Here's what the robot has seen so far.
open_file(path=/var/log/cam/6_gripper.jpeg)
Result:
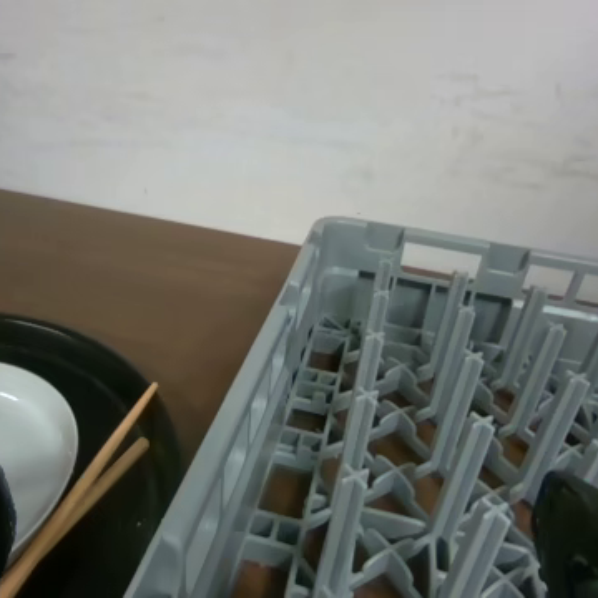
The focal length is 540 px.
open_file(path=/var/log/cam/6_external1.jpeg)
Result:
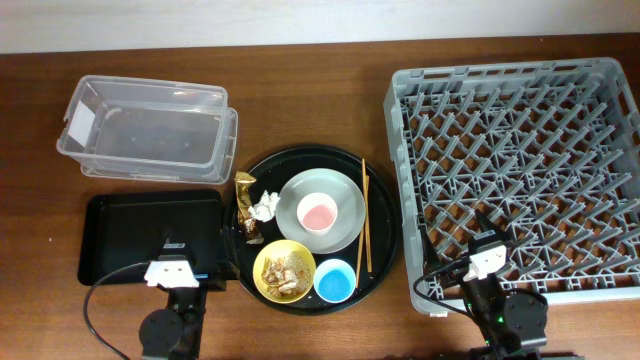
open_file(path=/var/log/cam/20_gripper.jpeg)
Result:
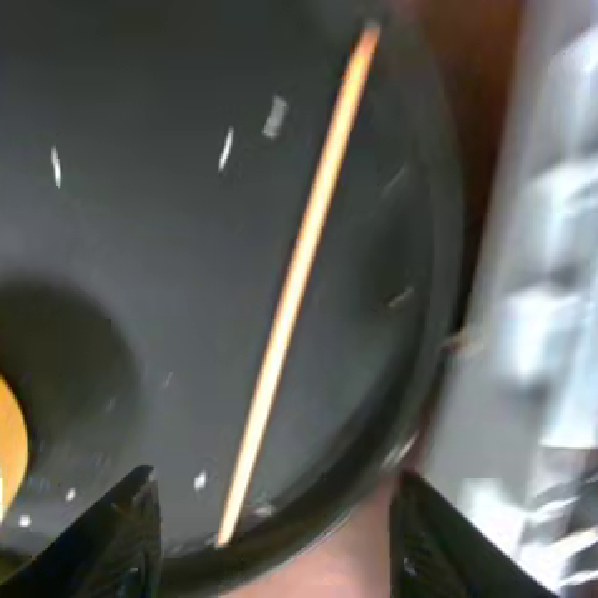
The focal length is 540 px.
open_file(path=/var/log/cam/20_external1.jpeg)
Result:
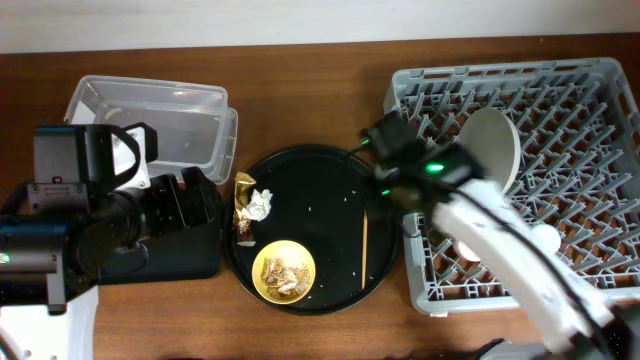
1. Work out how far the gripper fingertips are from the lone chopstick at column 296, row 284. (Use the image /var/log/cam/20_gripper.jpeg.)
170 millimeters
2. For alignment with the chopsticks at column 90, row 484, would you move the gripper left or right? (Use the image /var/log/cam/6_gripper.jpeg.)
Left
